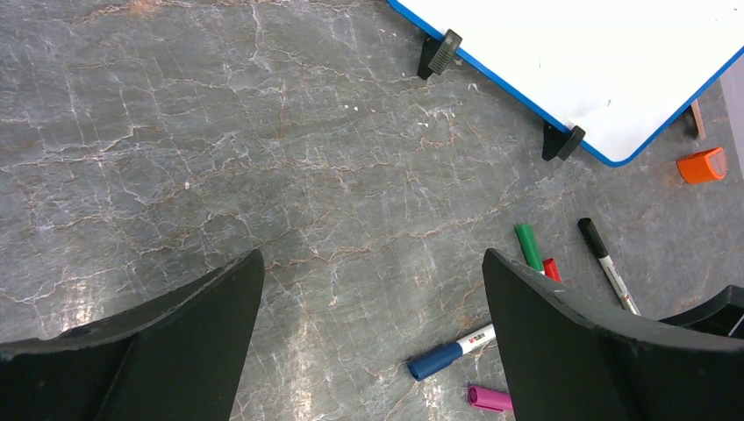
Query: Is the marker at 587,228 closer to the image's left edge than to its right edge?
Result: no
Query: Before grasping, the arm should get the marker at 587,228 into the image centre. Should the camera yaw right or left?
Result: right
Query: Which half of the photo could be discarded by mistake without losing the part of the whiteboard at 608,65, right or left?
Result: left
